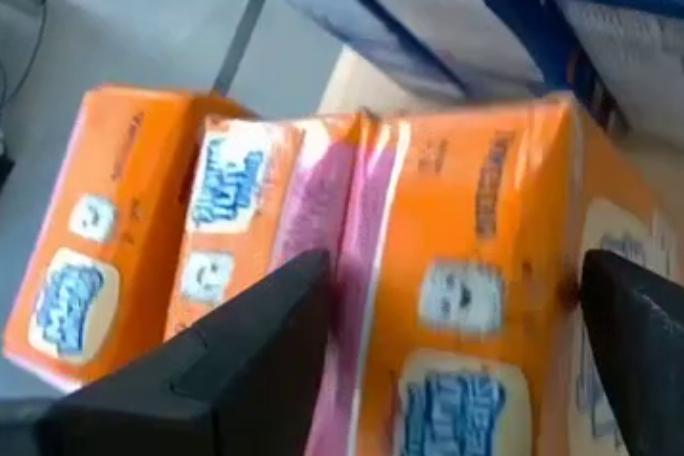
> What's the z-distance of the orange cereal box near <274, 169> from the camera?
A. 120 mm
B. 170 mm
A.
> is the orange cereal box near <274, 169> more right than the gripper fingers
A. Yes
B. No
B.
